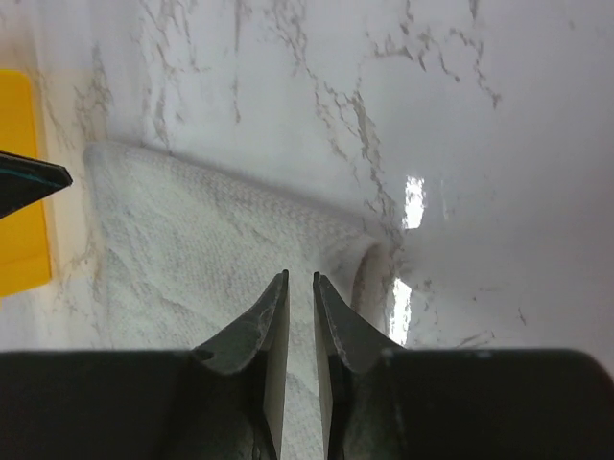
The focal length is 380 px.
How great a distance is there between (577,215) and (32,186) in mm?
282

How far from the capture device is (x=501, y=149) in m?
0.129

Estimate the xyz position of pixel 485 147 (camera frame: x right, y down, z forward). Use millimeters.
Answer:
(64, -30, 132)

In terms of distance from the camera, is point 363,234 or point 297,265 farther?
point 297,265

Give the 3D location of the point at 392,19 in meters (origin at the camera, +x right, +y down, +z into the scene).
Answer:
(0.034, -0.082, 0.144)

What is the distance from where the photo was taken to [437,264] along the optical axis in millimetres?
150

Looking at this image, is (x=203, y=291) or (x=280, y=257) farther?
(x=203, y=291)

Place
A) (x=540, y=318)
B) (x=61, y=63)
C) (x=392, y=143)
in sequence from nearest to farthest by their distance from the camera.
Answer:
(x=540, y=318) → (x=392, y=143) → (x=61, y=63)

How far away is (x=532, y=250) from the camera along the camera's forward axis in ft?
0.422

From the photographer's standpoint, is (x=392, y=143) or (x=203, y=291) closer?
(x=392, y=143)

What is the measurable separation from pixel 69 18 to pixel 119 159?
13.3 cm

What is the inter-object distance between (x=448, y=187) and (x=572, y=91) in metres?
0.047

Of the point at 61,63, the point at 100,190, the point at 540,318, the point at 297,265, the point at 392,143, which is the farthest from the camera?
the point at 61,63

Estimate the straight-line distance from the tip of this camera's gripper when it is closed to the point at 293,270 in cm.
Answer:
4.3

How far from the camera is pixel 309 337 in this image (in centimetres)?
19.5

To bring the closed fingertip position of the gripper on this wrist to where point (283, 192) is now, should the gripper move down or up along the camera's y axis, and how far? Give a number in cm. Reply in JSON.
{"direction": "up", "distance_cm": 4.1}

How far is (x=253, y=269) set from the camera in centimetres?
21.1

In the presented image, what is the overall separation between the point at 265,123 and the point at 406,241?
93 mm

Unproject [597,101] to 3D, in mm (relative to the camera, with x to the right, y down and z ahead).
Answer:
(88, -39, 112)

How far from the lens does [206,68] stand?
8.26 inches

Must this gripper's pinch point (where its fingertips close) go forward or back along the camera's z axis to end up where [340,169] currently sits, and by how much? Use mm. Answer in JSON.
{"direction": "forward", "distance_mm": 20}

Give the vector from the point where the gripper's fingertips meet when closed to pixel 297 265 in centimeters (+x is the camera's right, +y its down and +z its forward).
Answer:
(-0.2, -0.3, 4.0)

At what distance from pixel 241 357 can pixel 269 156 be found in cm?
13.7

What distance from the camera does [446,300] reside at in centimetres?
15.0

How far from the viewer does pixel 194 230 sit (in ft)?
0.775

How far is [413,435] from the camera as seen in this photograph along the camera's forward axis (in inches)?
1.18

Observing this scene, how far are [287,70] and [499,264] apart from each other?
0.413ft
